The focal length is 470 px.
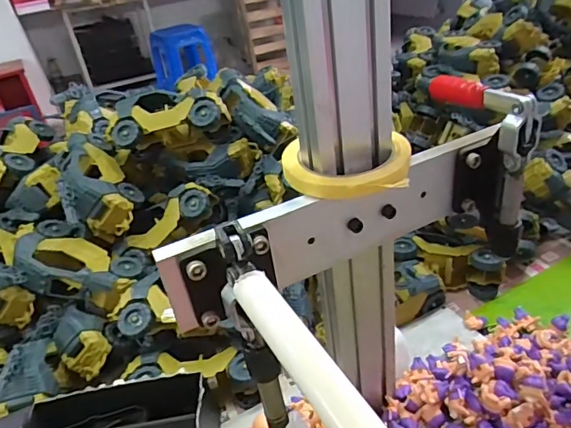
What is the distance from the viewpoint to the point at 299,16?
0.271 meters

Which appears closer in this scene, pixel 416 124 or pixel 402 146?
pixel 402 146

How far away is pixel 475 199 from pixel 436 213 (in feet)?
0.110

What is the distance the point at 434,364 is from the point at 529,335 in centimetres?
12.5

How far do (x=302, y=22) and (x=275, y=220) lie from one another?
0.121 m

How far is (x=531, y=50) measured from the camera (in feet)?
2.392

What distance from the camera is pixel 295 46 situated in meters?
0.286

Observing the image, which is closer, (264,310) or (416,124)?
(264,310)

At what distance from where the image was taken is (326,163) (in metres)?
0.322

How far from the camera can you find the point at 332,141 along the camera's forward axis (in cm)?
31.6

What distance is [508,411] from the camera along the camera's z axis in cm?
46.4

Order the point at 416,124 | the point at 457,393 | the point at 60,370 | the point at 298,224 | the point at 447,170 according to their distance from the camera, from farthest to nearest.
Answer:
the point at 416,124
the point at 60,370
the point at 457,393
the point at 447,170
the point at 298,224

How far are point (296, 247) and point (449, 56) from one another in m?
0.588

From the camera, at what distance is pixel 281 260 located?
321 millimetres

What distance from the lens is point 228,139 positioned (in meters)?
0.675

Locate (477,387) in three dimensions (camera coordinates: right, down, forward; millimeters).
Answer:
(204, 184, 487)

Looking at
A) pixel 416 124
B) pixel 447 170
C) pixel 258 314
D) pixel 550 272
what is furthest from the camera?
pixel 416 124

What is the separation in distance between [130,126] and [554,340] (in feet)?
1.947

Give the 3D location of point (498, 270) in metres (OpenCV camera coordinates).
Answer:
(0.282, 0.075, 0.608)

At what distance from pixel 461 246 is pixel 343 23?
0.436m

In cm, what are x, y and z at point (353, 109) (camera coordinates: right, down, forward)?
(4.6, -7.0, 31.4)

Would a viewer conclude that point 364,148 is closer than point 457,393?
Yes

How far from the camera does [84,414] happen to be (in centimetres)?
51.0
